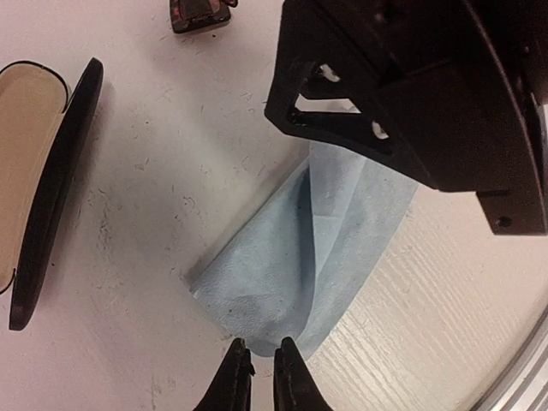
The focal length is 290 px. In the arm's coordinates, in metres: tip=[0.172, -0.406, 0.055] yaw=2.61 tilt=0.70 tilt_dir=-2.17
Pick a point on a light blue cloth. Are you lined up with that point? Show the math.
Light blue cloth: pixel (286, 278)
Where the gripper would land if lowered vertically: (259, 327)
Offset right in the picture: about 0.013 m
Offset up in the picture: about 0.026 m
Picture right, in the arm's axes = (cos(yaw), sin(yaw)) = (cos(2.61), sin(2.61)) = (-0.862, 0.507)
Picture up, in the arm's axes = (-sin(yaw), cos(yaw)) = (-0.507, -0.862)
Move = offset right * picture right + offset up * picture up = 0.013 * (-0.862, 0.507) + 0.026 * (-0.507, -0.862) = (-0.024, -0.016) m
New position = tip + move = (0.172, -0.406) + (-0.024, -0.016) = (0.148, -0.422) m
Length of the move = sqrt((-0.024)^2 + (-0.016)^2) = 0.029 m
Lined up (within 0.02 m)? 0.029 >= 0.02, so no
